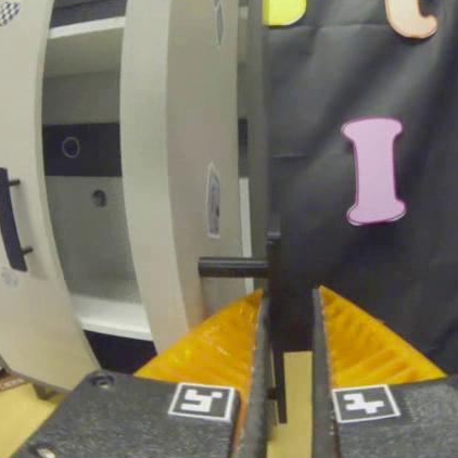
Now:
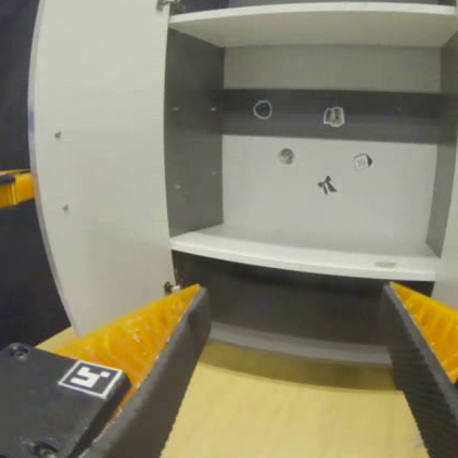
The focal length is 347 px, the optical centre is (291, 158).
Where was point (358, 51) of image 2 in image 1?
hidden
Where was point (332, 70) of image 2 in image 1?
hidden
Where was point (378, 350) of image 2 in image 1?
hidden
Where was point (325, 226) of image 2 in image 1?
hidden
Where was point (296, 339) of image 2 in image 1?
hidden
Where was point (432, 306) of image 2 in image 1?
moved
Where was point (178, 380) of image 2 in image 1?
on the gripper
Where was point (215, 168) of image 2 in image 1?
hidden
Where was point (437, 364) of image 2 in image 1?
on the gripper
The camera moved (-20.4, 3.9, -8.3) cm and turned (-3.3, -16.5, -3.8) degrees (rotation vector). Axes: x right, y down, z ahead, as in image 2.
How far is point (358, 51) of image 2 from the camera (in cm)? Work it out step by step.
Match in image 1: hidden, so can't triangulate
Depth ≈ 76.2 cm
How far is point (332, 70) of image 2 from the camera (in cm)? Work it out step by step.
Match in image 1: hidden, so can't triangulate
Depth ≈ 79.0 cm
